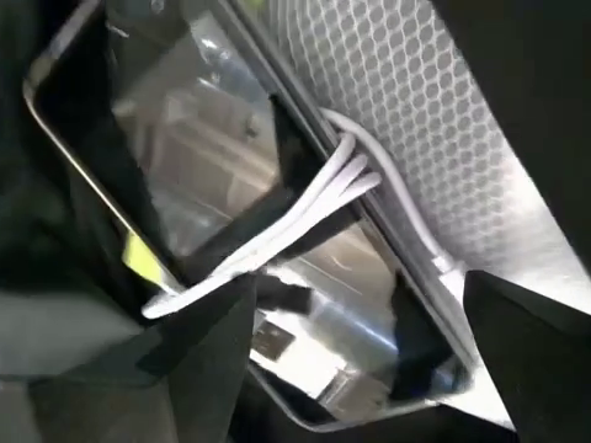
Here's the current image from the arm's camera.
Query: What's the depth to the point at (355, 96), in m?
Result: 0.13
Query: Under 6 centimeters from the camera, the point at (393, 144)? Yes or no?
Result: No
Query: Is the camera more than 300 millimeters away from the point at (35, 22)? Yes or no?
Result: No
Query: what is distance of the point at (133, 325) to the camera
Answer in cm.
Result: 18
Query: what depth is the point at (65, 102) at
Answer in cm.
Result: 15
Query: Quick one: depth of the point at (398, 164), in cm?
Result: 13
